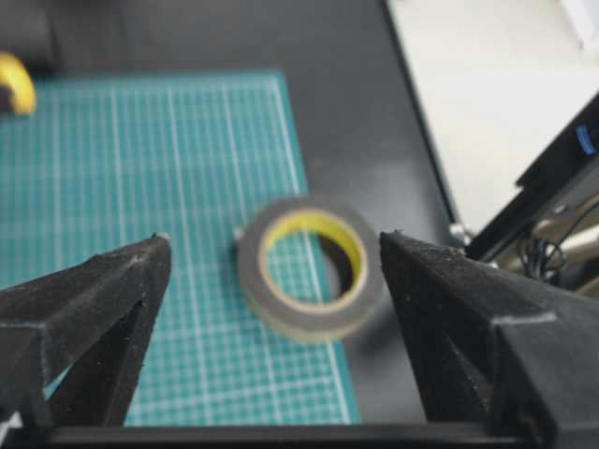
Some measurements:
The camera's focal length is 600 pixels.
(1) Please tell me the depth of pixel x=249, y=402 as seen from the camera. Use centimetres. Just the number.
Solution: 43.9
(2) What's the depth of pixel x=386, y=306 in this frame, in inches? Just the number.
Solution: 19.2
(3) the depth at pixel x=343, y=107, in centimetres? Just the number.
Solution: 57.5
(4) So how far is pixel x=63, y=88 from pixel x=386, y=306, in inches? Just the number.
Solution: 13.6
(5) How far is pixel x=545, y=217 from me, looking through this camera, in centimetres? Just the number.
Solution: 40.9
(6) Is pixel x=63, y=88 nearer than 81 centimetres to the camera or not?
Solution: Yes.
